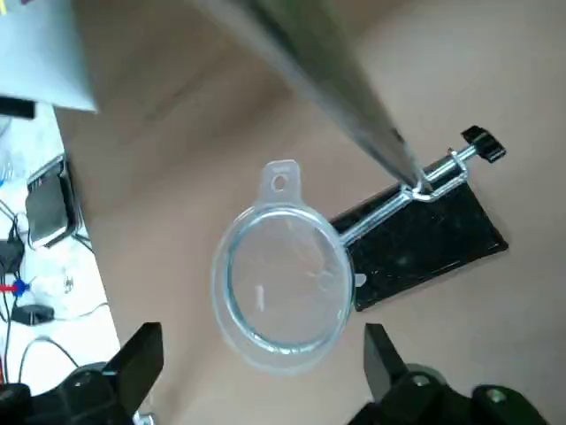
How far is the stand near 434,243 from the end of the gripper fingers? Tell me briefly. The straight-line distance between the gripper tips and the stand near 434,243 is 34.9 cm.
